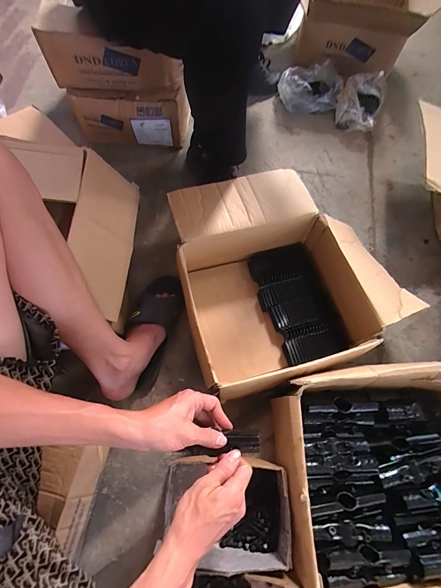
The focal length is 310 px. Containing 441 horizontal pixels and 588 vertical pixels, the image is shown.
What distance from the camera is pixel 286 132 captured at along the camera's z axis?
93.1 cm

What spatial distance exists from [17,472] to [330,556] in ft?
1.52

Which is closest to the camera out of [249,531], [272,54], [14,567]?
[14,567]

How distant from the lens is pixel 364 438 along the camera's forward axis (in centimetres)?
55.1

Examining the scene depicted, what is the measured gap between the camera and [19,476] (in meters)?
0.39

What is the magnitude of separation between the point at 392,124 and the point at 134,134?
791mm

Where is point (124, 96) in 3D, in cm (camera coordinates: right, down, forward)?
(-24.6, -50.5, 78.3)

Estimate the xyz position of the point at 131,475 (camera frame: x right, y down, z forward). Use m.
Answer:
(-0.163, 0.333, 0.562)

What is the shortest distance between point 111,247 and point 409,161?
0.89 m

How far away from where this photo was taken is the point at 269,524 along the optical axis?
522 millimetres

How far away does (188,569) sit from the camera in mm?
333

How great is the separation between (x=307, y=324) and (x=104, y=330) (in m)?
0.41

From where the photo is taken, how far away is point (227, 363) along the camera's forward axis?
2.095 feet

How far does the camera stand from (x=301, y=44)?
3.201 feet

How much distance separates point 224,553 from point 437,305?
68.6cm

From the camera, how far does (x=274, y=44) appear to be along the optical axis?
1.11 meters

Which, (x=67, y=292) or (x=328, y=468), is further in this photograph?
(x=328, y=468)

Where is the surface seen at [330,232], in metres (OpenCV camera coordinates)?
(0.231, -0.130, 0.642)

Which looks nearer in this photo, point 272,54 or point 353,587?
point 353,587

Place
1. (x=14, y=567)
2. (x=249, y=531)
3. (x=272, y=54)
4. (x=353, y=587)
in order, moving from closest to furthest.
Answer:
(x=14, y=567) → (x=353, y=587) → (x=249, y=531) → (x=272, y=54)

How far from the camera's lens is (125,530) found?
1.747 feet

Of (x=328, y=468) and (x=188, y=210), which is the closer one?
(x=328, y=468)

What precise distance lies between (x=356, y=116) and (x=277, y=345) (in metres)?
0.75
